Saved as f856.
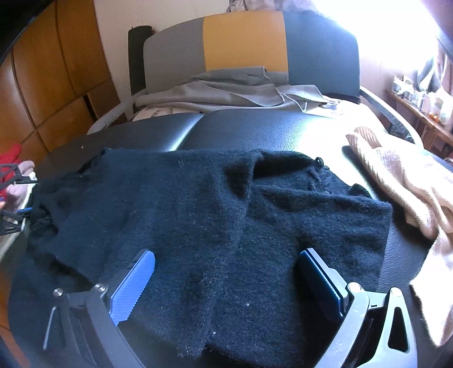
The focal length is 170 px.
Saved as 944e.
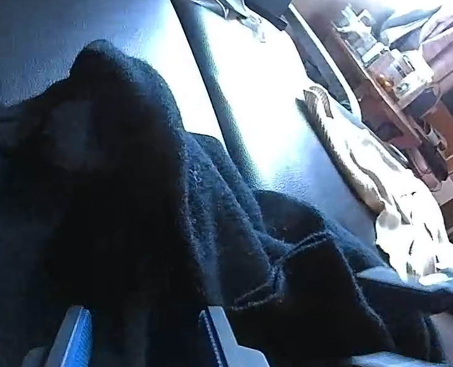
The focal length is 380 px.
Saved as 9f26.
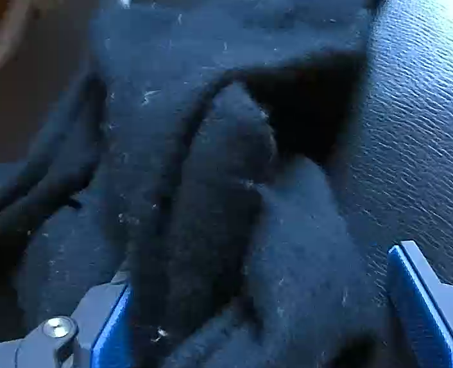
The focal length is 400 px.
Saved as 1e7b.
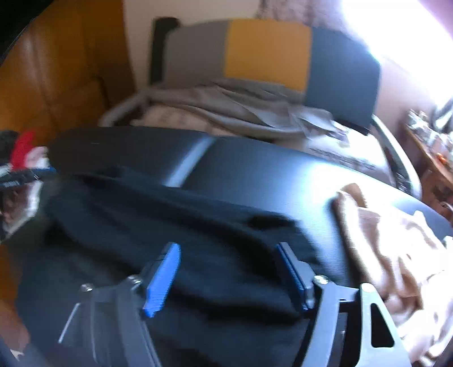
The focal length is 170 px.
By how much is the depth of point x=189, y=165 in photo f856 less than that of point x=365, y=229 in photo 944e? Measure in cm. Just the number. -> 31.8
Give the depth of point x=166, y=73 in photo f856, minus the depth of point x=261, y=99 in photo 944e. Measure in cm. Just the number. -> 24.6
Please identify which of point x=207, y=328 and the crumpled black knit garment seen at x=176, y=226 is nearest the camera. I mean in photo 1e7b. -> point x=207, y=328
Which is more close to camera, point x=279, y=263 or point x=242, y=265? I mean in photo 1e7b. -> point x=279, y=263
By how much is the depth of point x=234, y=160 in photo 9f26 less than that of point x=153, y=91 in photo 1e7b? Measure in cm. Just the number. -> 60.5
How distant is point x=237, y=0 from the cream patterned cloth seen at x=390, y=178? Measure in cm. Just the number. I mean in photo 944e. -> 55.3
